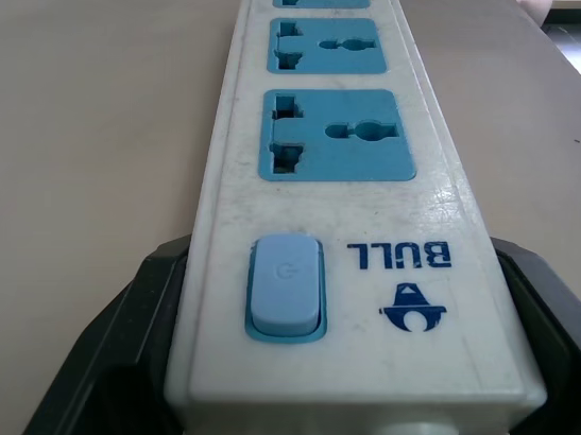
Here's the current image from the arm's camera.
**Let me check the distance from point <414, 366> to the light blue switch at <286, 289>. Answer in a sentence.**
The distance of point <414, 366> from the light blue switch at <286, 289> is about 0.022 metres.

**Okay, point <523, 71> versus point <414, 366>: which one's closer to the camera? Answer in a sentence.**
Depth-wise, of point <523, 71> and point <414, 366>, the nearer is point <414, 366>.

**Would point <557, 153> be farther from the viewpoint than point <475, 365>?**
Yes.

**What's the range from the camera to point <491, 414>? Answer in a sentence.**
Relative to the camera, point <491, 414> sits at a depth of 0.061 metres.

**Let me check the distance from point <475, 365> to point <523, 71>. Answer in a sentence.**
Between point <475, 365> and point <523, 71>, the distance is 0.157 metres.

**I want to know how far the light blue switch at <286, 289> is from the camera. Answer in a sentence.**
The camera is separated from the light blue switch at <286, 289> by 0.066 metres.

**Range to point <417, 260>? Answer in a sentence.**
Seen from the camera, point <417, 260> lies at a depth of 0.069 metres.

